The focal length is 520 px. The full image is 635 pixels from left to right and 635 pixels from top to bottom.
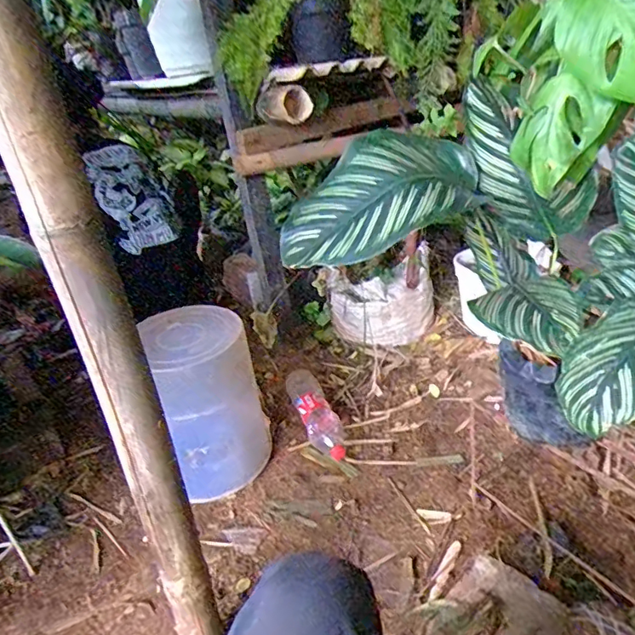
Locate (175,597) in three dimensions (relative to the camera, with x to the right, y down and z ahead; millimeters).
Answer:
(-200, 397, 741)

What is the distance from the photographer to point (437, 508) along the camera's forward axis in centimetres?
109.6

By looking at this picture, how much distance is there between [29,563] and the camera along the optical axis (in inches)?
42.24

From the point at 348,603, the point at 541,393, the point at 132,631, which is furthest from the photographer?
the point at 132,631

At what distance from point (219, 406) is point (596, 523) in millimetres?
771

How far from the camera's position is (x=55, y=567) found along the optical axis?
1076 mm

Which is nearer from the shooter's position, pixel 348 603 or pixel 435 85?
pixel 348 603

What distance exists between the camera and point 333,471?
120.8 cm

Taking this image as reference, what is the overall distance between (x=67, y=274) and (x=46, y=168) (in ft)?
0.342

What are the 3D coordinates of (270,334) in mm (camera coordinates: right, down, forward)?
(-126, 44, 1400)

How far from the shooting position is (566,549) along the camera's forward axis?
0.939 m

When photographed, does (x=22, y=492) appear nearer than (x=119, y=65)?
Yes

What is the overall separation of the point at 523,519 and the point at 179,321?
82.2cm

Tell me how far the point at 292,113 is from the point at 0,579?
1.135 m

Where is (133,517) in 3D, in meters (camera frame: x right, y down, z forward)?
(-0.408, 0.441, 1.160)

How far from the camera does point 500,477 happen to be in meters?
1.120

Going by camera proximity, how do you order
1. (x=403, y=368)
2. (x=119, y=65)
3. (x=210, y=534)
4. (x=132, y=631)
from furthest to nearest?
(x=119, y=65), (x=403, y=368), (x=210, y=534), (x=132, y=631)

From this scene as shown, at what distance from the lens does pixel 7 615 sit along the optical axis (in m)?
0.992

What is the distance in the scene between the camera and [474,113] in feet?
2.134

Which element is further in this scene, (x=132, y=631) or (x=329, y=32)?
(x=329, y=32)

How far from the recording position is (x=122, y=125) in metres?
2.290

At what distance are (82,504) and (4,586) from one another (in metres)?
0.215

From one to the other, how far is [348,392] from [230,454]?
1.352ft
